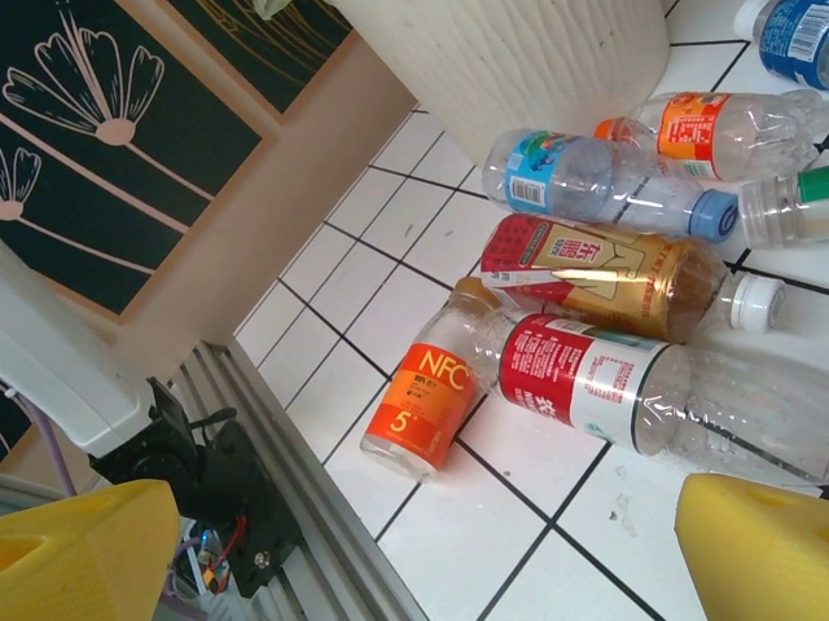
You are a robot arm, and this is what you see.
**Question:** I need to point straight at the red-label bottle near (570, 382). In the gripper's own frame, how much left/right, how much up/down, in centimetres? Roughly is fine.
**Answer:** 8 centimetres right / 9 centimetres down

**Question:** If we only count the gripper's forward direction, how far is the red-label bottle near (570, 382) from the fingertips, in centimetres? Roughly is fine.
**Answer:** 17 centimetres

